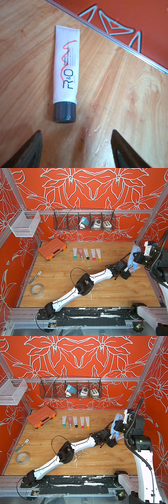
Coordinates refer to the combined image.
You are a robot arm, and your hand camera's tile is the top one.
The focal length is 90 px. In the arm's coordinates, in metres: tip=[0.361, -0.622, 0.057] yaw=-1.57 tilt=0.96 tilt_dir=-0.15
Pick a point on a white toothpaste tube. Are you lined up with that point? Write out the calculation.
White toothpaste tube: pixel (65, 65)
Spot straight below the gripper: (70, 135)
Gap right in the image ≈ -0.013 m
Gap up in the image ≈ 0.086 m
Image right, in the arm's axes = (cos(yaw), sin(yaw)) = (cos(-1.57), sin(-1.57)) = (0.001, -1.000)
Image up, in the arm's axes = (-sin(yaw), cos(yaw)) = (1.000, 0.001)
Move = gap right × image right + gap up × image up = -0.013 × (0.001, -1.000) + 0.086 × (1.000, 0.001) = (0.086, 0.013) m
Target = tip + move = (0.361, -0.622) + (0.086, 0.013) = (0.447, -0.609) m
Length of the move = √(0.086² + 0.013²) = 0.087 m
Lined up (within 0.02 m)? 0.087 ≥ 0.02, so no
